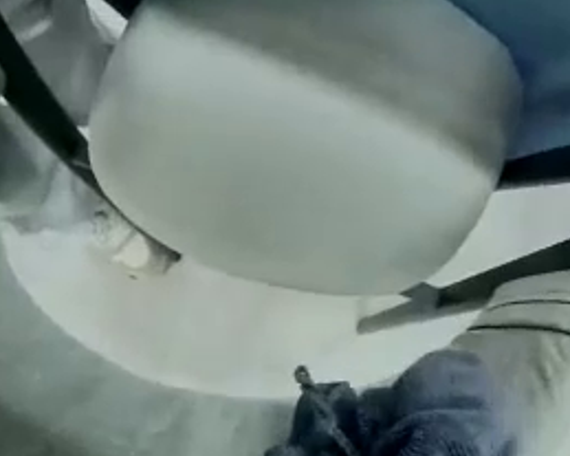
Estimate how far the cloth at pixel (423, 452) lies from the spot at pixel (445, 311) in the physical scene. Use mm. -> 283
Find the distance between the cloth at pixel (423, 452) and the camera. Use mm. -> 74
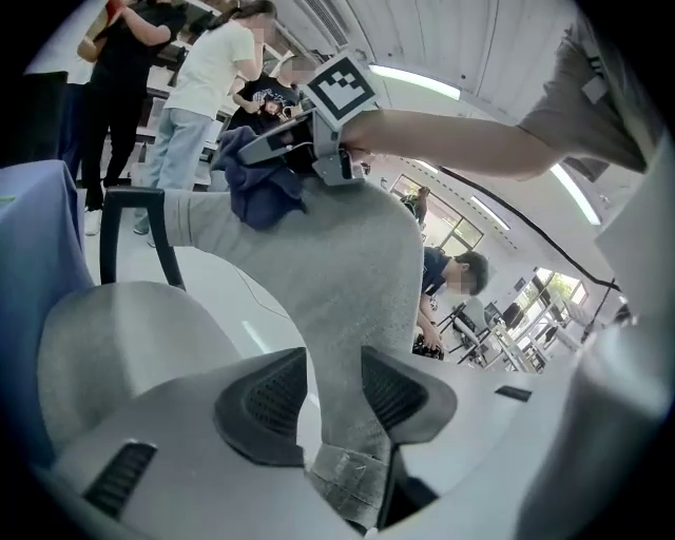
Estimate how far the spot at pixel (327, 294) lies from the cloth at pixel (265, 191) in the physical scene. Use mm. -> 191
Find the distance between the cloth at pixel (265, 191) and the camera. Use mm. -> 227
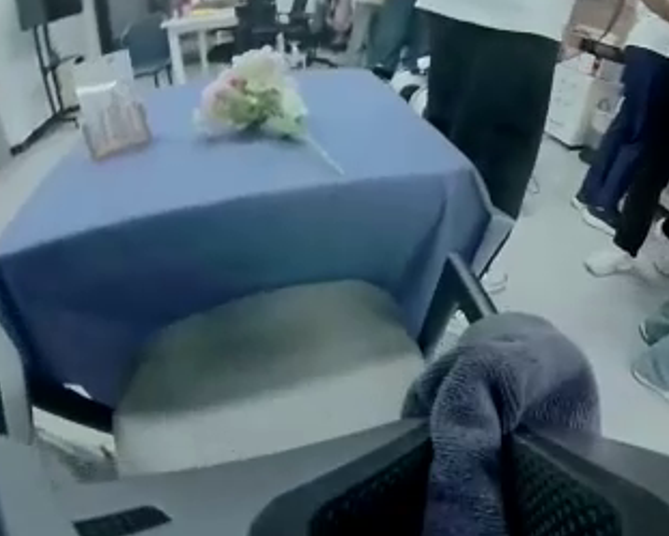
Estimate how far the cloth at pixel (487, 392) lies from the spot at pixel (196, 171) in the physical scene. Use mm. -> 422
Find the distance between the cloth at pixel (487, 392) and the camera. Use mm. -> 86
